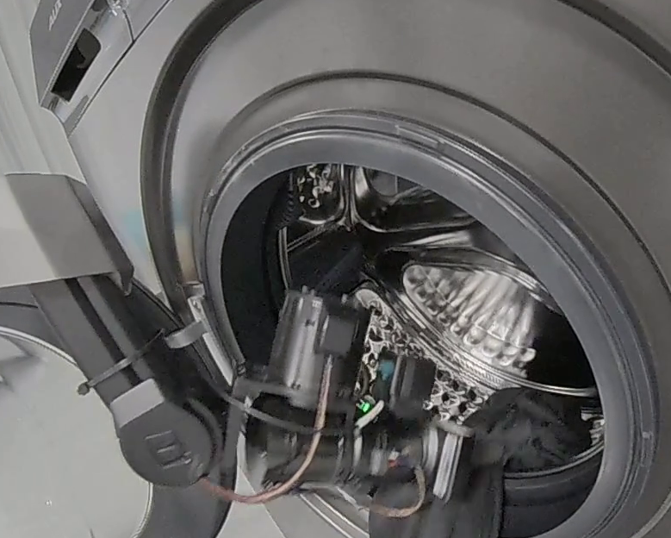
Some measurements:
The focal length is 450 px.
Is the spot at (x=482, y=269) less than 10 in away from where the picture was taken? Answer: No
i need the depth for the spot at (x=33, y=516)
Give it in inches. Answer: 15.1 in
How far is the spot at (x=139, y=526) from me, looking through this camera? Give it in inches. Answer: 16.0 in
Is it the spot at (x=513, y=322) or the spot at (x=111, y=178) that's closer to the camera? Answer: The spot at (x=111, y=178)
